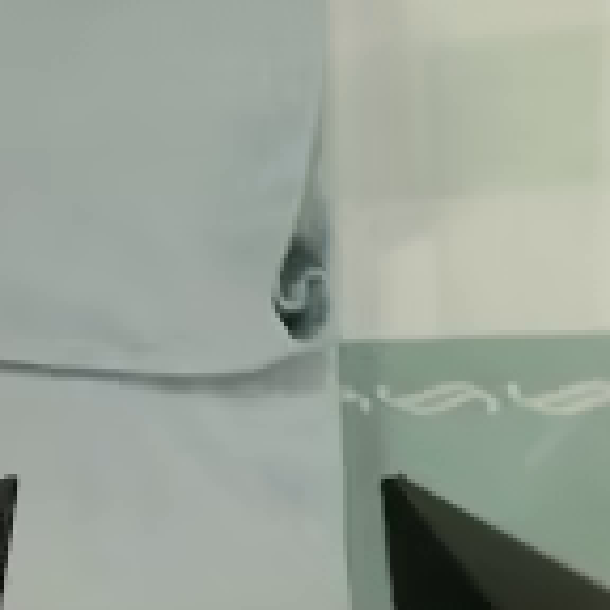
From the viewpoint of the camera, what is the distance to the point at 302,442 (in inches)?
11.95

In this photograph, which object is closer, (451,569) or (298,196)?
(451,569)

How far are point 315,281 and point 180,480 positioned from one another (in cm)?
8.8

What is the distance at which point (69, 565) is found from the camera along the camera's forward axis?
1.152ft

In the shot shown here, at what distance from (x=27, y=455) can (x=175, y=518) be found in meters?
0.06

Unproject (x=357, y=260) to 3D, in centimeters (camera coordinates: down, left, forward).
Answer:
(-1.2, -1.5, 27.6)

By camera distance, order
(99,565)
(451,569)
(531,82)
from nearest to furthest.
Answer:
1. (451,569)
2. (531,82)
3. (99,565)

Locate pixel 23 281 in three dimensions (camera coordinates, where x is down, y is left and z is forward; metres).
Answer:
(-0.008, 0.090, 0.305)

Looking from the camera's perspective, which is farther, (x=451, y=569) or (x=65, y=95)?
(x=65, y=95)

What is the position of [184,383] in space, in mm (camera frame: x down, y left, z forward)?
(25, 38, 306)

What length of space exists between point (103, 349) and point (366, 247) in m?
0.09

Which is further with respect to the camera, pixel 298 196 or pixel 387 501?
pixel 298 196

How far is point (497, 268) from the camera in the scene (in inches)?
10.53

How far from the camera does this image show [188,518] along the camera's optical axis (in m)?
0.33

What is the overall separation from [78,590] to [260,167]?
0.18 meters

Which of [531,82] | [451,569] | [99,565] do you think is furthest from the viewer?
[99,565]

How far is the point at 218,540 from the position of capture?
0.33 metres

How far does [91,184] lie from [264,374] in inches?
3.08

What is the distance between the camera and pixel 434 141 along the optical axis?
10.13 inches

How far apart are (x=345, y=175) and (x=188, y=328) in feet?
0.23

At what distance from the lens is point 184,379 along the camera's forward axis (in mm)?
305

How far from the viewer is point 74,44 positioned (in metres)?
0.27

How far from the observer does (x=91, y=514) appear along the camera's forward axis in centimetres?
33.8
